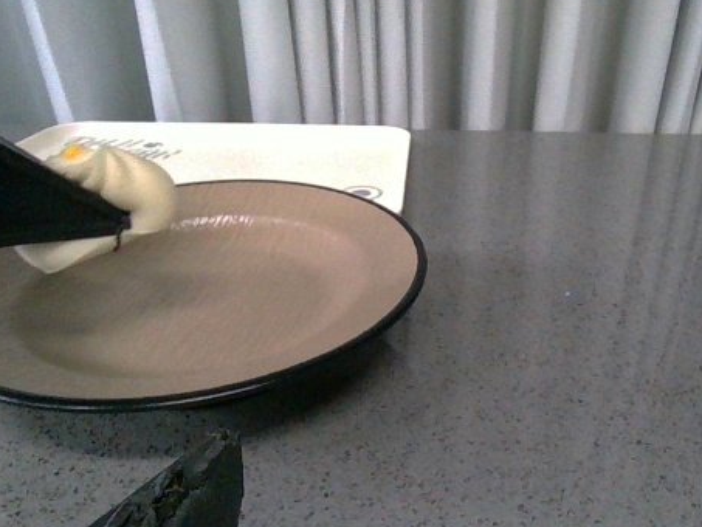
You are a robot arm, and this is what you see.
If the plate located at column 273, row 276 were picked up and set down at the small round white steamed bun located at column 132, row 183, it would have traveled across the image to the left.
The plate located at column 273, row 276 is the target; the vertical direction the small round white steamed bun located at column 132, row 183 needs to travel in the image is down.
